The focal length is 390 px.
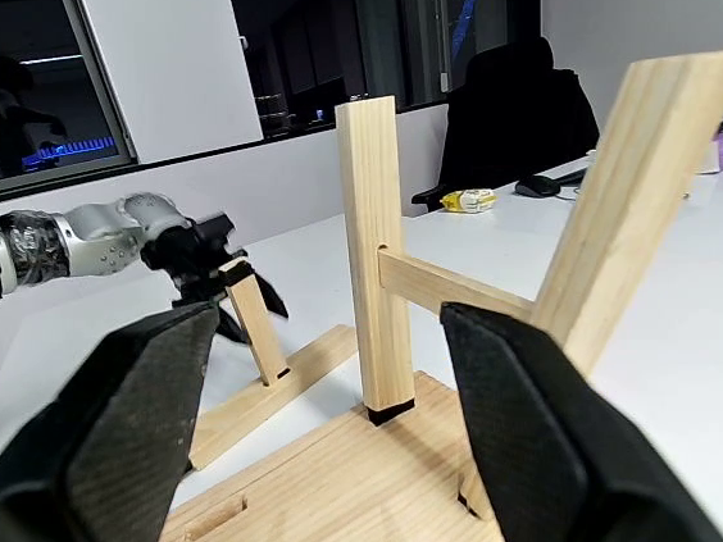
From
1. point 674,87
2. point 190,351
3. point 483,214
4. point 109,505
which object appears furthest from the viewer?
point 483,214

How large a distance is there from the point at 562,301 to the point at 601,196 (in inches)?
1.59

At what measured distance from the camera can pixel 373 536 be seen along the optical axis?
0.199 metres

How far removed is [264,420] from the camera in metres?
0.327

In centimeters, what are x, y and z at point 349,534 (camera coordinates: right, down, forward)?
(-0.6, 14.1, 20.1)

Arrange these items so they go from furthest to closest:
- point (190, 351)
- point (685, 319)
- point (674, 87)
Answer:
point (685, 319) → point (674, 87) → point (190, 351)

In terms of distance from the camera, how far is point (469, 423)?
0.087m

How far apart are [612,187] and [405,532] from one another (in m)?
0.185

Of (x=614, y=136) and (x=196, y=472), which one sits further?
(x=196, y=472)

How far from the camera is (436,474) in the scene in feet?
0.746

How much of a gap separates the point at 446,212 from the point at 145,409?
849 mm

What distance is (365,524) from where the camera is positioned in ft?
0.673

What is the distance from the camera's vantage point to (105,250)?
13.70 inches

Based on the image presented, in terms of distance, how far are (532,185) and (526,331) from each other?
0.872 metres

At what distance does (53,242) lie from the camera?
0.323 meters

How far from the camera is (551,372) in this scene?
0.067m

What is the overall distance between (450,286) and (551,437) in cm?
15.9

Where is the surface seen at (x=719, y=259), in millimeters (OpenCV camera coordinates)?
(406, -12, 464)

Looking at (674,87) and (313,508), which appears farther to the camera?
(313,508)

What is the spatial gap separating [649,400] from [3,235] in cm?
51.1

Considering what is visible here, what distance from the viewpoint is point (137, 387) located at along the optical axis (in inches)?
2.55

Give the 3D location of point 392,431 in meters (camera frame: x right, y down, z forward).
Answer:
(0.022, 0.111, 0.265)

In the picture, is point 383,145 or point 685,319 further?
point 685,319
